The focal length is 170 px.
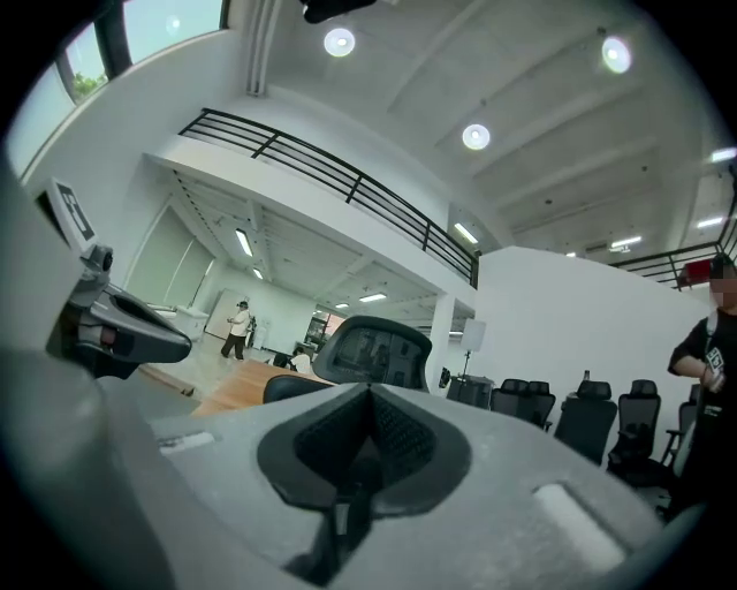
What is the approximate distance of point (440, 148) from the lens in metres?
3.396

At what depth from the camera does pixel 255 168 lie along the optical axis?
153.6 centimetres

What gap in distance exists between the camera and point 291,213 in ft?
6.105

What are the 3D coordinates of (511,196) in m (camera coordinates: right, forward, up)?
(4.026, 3.779, 2.846)

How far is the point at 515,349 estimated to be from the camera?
6.888ft

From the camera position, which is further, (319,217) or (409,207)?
(409,207)

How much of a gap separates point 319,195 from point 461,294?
270.0 centimetres

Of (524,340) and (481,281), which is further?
(481,281)

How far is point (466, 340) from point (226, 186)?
3426mm

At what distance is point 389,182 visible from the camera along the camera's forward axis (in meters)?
2.787

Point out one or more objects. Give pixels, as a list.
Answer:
- chair [377,352]

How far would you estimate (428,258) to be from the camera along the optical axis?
256.7 centimetres

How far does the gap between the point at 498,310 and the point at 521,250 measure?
1200 millimetres

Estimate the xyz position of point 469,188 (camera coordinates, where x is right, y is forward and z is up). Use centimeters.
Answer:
(247.7, 366.4, 272.1)

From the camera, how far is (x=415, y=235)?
2711 mm

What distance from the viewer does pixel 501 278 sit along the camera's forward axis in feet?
8.926

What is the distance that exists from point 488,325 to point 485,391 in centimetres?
127.9

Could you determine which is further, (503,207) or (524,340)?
(503,207)
